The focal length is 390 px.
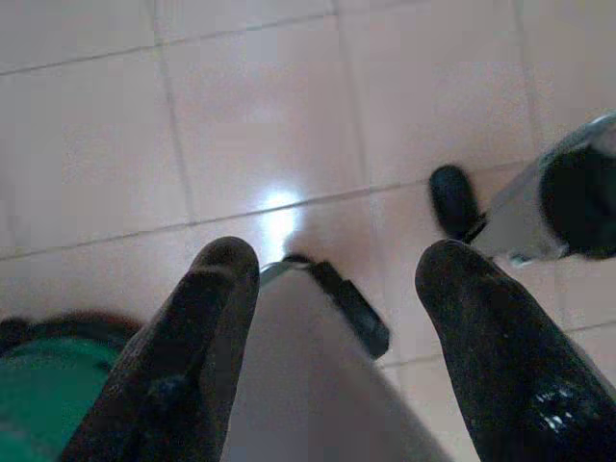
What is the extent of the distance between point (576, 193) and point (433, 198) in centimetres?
31.4

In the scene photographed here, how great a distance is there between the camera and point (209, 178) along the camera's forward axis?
0.620 metres

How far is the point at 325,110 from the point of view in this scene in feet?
2.006

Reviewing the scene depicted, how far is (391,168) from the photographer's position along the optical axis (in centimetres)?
61.9

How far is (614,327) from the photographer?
62.8 centimetres

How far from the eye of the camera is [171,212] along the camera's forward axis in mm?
624

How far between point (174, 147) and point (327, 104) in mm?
252

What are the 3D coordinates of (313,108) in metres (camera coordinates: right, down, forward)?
(0.007, -0.188, 0.611)

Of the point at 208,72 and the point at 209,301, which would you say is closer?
the point at 209,301

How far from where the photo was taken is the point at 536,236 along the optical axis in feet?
1.087

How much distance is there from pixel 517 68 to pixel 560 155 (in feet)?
1.222

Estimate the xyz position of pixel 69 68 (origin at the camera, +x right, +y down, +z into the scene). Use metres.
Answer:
(-0.374, -0.249, 0.608)

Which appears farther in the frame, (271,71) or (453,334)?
(271,71)

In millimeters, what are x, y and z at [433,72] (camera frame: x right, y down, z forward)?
(196, -243, 606)

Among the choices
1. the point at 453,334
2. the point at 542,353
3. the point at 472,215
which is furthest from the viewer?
the point at 472,215

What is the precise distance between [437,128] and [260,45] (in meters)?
0.306

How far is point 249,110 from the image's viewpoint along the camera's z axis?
61.2 cm

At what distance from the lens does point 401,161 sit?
0.618 metres

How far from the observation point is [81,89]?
0.610 m

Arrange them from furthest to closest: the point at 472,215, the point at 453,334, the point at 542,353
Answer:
the point at 472,215
the point at 453,334
the point at 542,353

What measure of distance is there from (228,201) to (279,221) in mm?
88

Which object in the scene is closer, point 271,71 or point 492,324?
point 492,324

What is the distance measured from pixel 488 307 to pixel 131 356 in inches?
2.45
